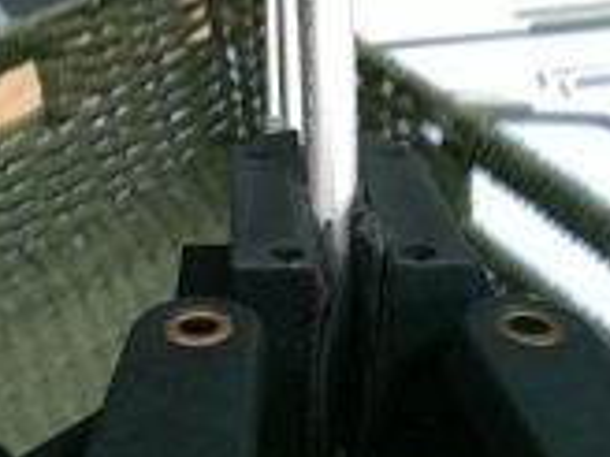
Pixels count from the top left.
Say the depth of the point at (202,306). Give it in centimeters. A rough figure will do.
~8 cm

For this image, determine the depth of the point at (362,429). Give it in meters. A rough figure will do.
~0.09 m

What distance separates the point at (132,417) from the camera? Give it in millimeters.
~62 mm

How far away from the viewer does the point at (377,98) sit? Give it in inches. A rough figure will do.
~11 in

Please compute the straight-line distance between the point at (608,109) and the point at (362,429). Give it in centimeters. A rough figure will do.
~39 cm

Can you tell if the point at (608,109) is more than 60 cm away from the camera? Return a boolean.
false

